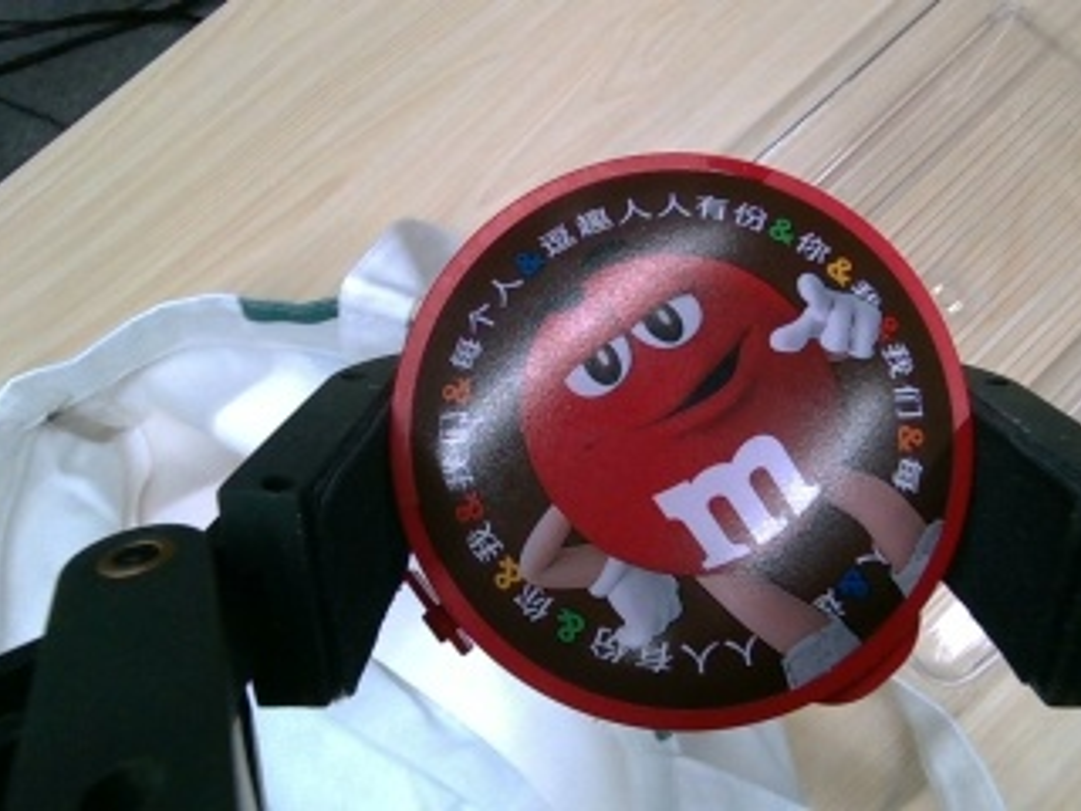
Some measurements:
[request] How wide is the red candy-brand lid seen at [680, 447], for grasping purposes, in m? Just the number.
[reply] 0.067
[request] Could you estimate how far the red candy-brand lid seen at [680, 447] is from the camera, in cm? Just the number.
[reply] 8.4
